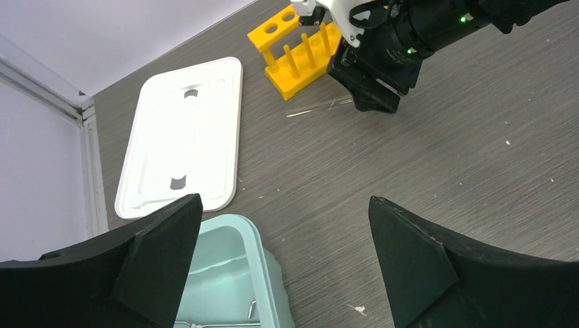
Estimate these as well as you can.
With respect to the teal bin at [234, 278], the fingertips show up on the right side of the frame.
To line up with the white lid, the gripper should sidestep left.
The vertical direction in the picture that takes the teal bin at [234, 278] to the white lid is up.
